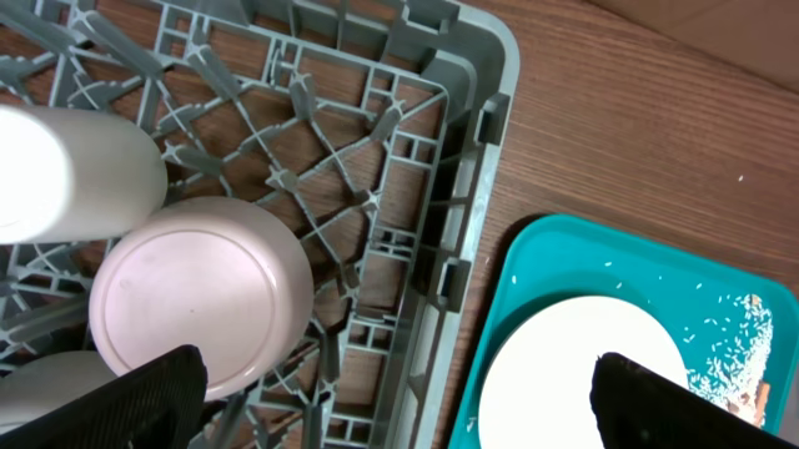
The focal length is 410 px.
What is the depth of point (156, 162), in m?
0.23
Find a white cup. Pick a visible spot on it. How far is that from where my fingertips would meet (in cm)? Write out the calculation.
Where the fingertips would meet: pixel (396, 368), depth ≈ 9.5 cm
White cup: pixel (81, 164), depth ≈ 17.4 cm
Forward = object depth − fingertip depth = 17.4 − 9.5 = 7.9 cm
Right of the fingertips ≈ -13.7 cm
Down from the fingertips ≈ -6.0 cm
Straight-line distance = √(forward² + right² + down²) = √(7.9² + (-13.7)² + (-6.0)²) = 16.9 cm
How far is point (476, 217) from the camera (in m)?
0.22
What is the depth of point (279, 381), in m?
0.29
